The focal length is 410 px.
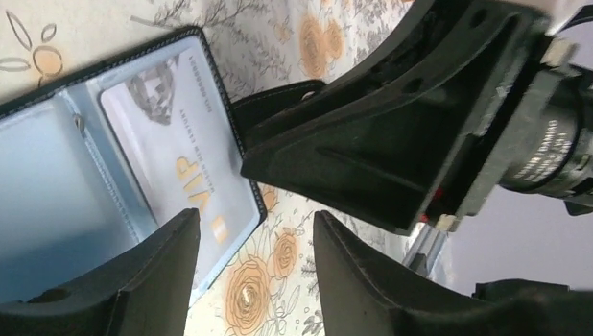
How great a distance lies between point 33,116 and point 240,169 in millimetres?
95

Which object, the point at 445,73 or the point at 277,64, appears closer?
the point at 445,73

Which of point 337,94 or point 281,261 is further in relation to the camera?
point 281,261

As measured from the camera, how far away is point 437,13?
0.635 feet

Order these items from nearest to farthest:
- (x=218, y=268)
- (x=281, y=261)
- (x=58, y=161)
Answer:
1. (x=58, y=161)
2. (x=218, y=268)
3. (x=281, y=261)

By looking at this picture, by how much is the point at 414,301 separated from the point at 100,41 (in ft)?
0.424

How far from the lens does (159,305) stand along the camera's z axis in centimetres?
9.0

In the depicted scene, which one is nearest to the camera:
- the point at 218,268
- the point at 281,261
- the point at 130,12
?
the point at 130,12

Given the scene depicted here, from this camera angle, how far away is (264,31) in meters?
0.234

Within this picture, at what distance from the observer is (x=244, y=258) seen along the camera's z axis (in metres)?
0.212

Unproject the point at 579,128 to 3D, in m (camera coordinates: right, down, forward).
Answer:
(0.121, -0.017, 0.186)

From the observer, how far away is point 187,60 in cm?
16.4

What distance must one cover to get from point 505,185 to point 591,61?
502 mm

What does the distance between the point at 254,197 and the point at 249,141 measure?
2.8 centimetres

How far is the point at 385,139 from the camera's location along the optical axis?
0.180 meters

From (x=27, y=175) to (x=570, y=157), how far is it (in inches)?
8.31

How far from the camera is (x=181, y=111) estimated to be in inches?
6.31

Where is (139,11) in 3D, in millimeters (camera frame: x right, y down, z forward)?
(-61, -61, 154)

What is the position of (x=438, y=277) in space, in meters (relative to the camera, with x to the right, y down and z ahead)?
(0.212, 0.166, 0.640)

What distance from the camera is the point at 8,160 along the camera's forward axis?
0.357ft

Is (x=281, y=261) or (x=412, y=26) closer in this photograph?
(x=412, y=26)

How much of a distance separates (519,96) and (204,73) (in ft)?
0.411

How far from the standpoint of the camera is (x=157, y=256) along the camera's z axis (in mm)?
96
